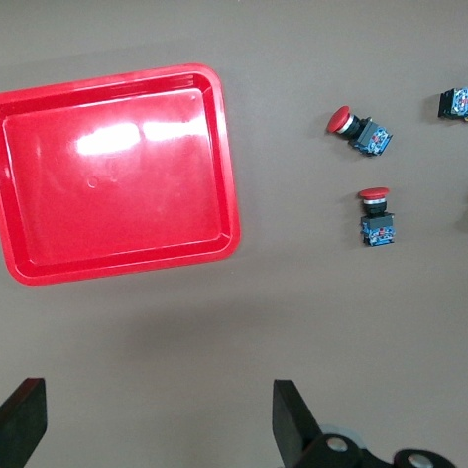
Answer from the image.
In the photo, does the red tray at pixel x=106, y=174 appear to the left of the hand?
Yes
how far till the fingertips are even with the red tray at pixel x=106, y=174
Counting only the direction the gripper points, the red tray at pixel x=106, y=174 is ahead of the jaw tips by 394 mm.
